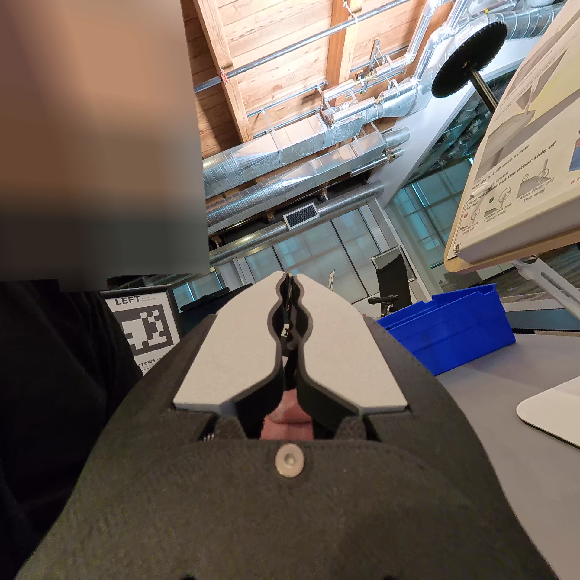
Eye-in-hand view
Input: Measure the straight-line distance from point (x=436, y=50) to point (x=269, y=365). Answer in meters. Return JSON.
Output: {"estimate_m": 3.98}
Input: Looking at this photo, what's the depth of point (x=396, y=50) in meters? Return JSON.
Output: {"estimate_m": 3.01}
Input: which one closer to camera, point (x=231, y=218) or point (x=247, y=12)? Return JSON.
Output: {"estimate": "point (x=247, y=12)"}
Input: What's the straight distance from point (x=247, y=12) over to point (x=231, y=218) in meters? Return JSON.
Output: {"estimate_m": 2.16}
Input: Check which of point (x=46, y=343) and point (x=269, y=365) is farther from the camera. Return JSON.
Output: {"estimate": "point (x=46, y=343)"}
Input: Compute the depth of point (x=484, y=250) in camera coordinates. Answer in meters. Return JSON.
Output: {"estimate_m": 0.23}
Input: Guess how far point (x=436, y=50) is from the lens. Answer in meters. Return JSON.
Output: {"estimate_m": 2.63}
